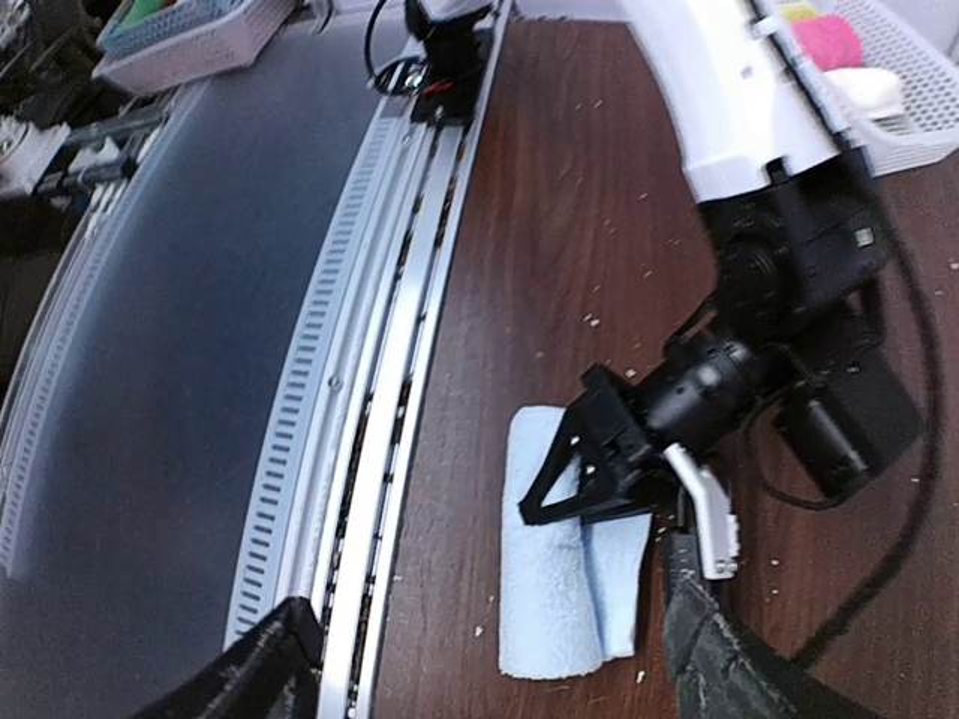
Check whether the towel seen at (567, 572) sits less than 40 cm away from the jaw tips.
=> Yes.
